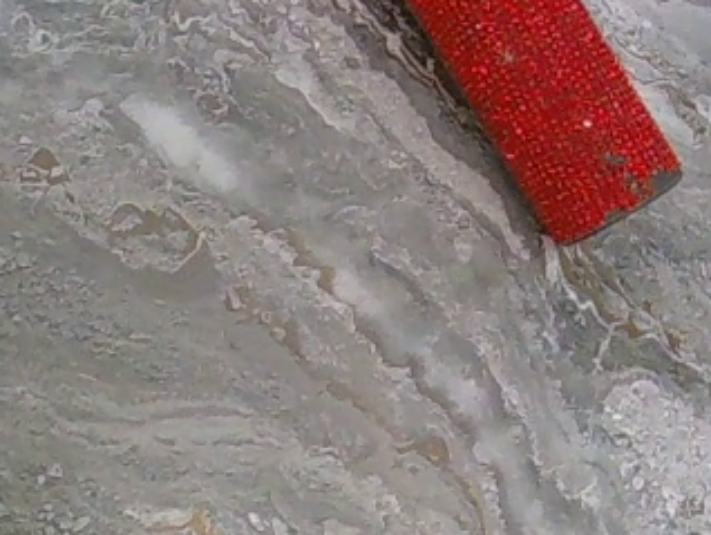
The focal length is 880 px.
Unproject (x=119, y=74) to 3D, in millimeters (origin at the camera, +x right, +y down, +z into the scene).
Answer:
(-58, -47, 217)

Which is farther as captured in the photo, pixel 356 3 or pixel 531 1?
pixel 356 3

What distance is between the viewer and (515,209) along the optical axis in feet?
0.841

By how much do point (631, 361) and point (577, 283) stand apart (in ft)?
0.091

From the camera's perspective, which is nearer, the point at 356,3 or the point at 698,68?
the point at 356,3

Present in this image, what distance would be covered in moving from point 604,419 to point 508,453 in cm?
3.5

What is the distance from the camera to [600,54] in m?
0.233

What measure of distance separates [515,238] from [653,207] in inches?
2.20

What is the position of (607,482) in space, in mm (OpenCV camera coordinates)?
(69, 59, 240)

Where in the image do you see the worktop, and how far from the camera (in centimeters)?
(146, 316), 20.0 centimeters

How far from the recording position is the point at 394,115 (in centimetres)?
24.9

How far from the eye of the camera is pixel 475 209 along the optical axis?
0.250m

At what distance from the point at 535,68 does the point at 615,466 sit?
110 mm

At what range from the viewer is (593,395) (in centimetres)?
24.8

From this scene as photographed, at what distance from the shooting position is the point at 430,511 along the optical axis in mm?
215

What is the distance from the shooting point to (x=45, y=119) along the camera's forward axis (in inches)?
8.07

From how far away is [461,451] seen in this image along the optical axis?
0.224 metres
